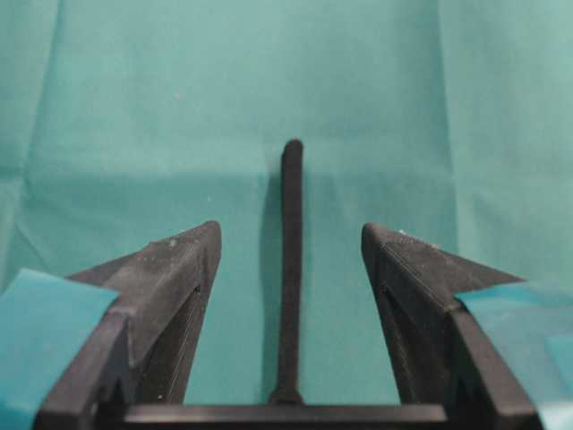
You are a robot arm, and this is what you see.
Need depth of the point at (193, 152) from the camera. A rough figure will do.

~35 centimetres

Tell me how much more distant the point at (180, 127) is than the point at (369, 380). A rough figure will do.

~6 centimetres

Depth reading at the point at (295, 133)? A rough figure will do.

~35 centimetres

